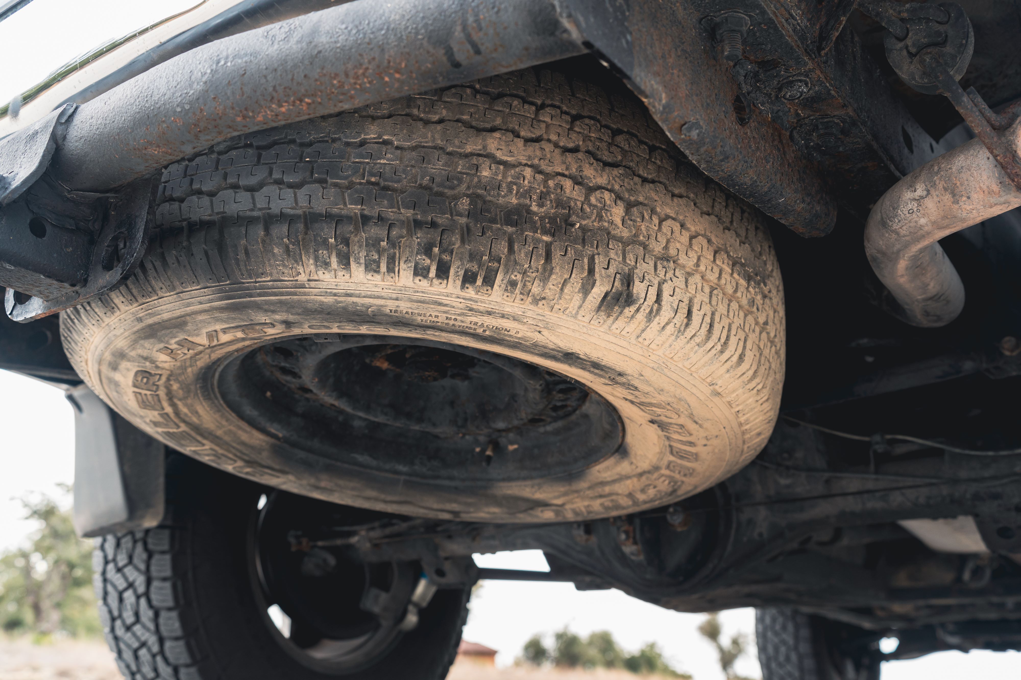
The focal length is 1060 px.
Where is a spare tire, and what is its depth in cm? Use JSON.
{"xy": [449, 309], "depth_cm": 103.8}
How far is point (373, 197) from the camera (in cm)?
99.6
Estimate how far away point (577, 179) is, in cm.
102.0
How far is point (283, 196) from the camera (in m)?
1.016
